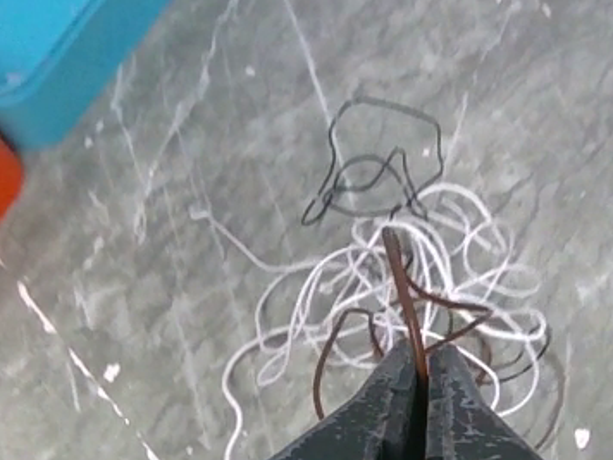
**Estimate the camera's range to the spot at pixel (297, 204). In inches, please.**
Close to 16 inches.

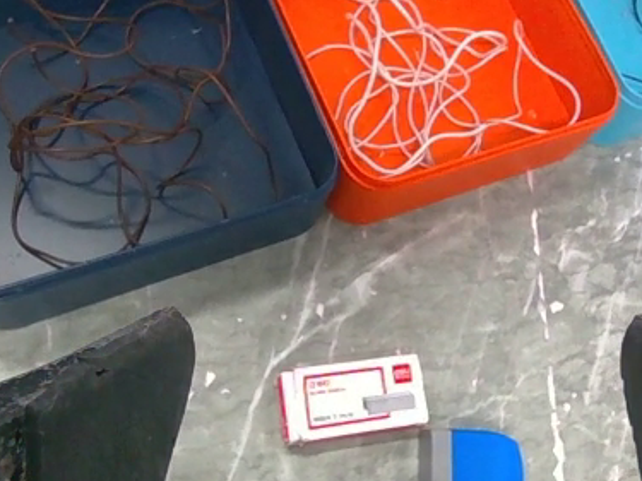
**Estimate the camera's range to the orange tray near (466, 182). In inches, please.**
Close to 17 inches.

